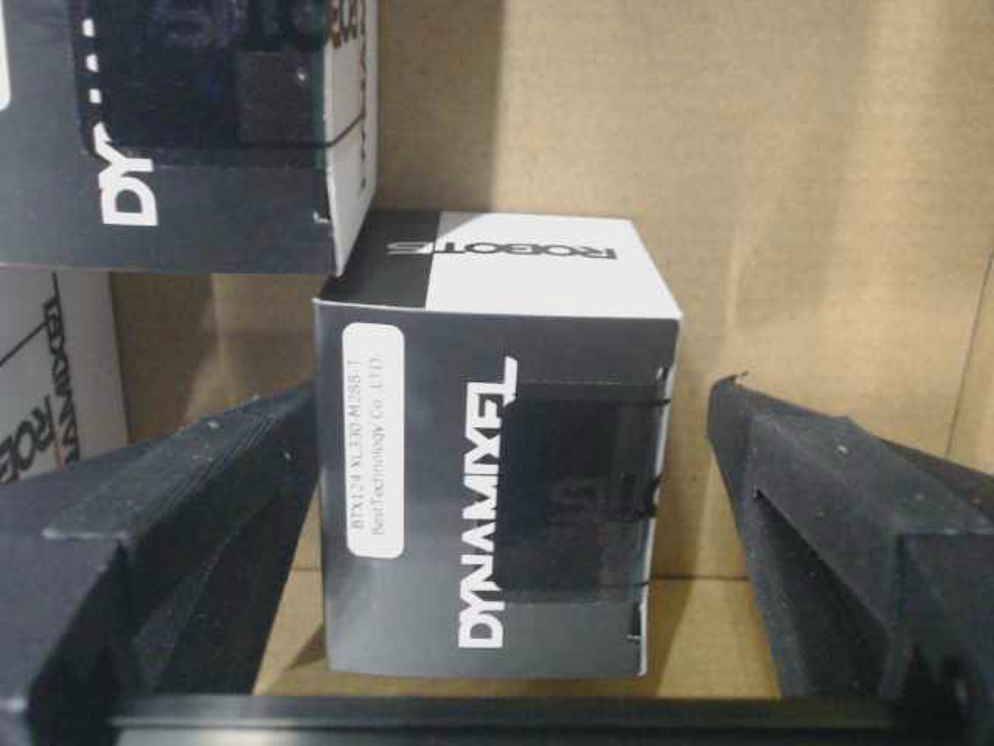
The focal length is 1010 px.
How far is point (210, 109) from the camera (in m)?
0.12
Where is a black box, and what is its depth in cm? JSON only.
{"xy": [499, 348], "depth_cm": 13.2}
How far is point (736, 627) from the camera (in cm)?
20.5
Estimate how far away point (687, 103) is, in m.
0.17
